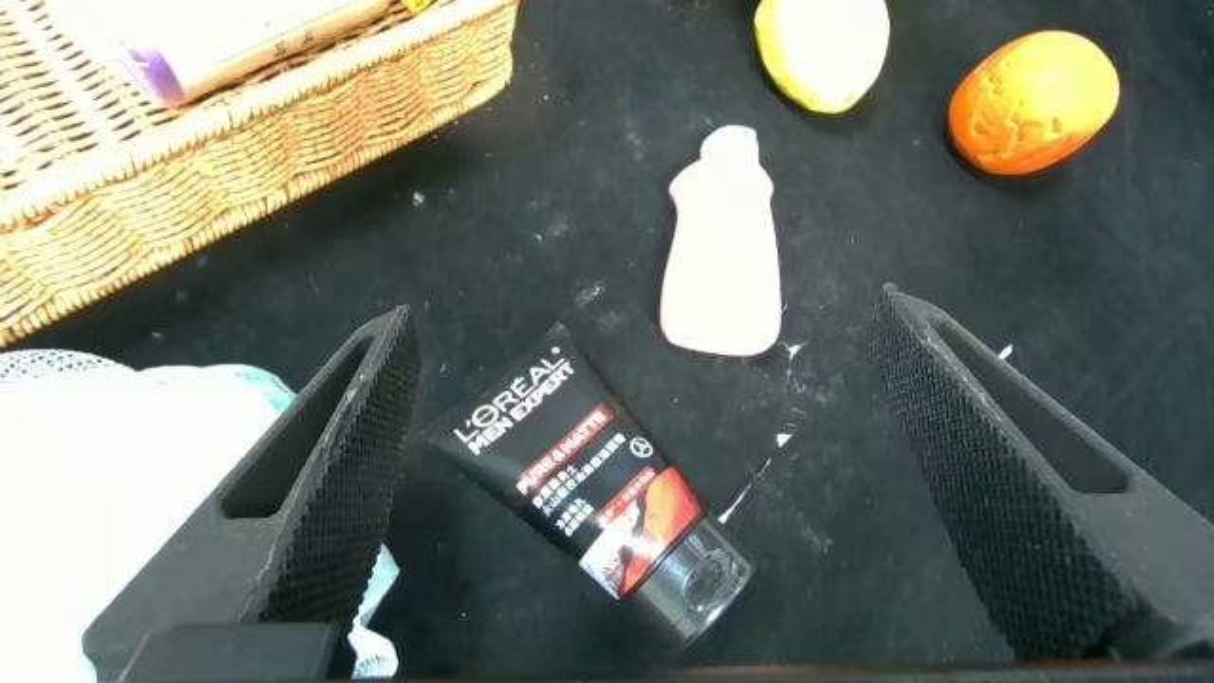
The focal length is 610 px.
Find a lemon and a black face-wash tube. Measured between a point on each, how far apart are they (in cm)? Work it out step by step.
Lemon: pixel (824, 36), depth ≈ 31.3 cm
Black face-wash tube: pixel (545, 439), depth ≈ 23.9 cm
Offset in the image plane ≈ 23.8 cm
Depth offset = 31.3 - 23.9 = 7.4 cm
Straight-line distance = √(offset in the image plane² + depth offset²) = √(23.8² + 7.4²) = 24.9 cm
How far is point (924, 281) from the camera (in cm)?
33.7
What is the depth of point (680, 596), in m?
0.21
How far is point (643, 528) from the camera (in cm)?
21.7
